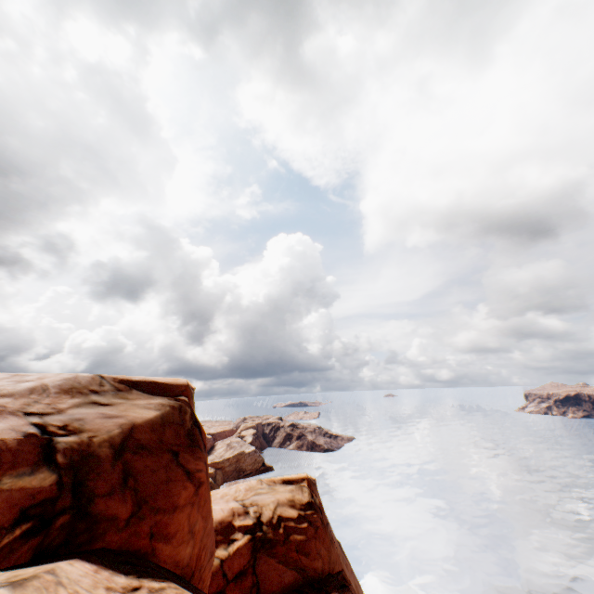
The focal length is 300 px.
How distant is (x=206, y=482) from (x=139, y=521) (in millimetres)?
2236

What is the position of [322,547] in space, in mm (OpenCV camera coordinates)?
(1776, 17410, 20672)

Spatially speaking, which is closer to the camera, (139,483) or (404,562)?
(139,483)

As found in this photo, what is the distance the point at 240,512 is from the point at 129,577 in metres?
17.4

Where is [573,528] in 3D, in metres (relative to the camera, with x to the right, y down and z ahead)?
(48.17, 40.40, 51.81)

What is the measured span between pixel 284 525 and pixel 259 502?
8.29ft

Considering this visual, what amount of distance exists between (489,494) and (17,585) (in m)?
89.3

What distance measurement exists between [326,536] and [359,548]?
125ft

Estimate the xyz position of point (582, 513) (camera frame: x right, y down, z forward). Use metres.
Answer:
(54.44, 41.34, 56.66)

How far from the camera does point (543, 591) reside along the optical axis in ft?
124

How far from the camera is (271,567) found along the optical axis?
18344mm

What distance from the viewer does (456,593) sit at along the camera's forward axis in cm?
3844

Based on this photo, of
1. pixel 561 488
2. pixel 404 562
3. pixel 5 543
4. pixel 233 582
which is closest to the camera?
pixel 5 543

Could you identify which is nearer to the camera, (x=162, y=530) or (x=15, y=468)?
(x=15, y=468)

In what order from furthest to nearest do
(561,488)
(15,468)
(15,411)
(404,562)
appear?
(561,488) > (404,562) > (15,411) > (15,468)

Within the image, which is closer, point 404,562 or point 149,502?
point 149,502

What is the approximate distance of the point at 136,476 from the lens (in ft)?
23.9

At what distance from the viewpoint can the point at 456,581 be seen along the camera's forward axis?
40656 mm

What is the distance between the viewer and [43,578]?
14.0 ft

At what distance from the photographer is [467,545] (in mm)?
48719

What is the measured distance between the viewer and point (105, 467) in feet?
22.3

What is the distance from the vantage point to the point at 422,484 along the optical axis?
7519 centimetres

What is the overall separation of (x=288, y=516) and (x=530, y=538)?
54.3 meters
